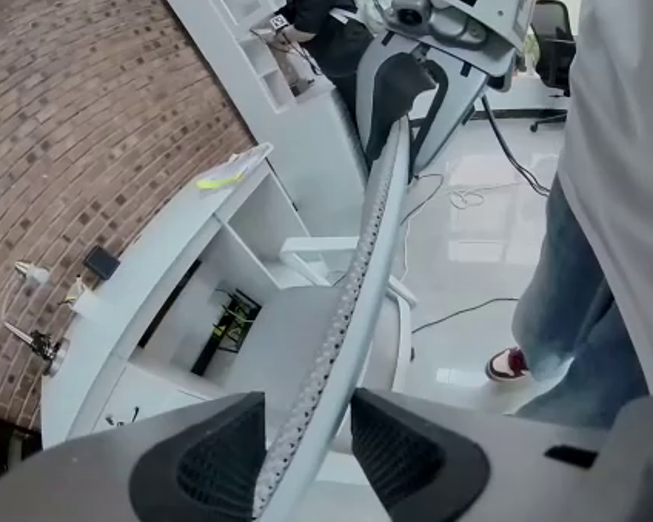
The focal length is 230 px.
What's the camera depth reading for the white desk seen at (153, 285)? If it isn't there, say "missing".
0.500 m
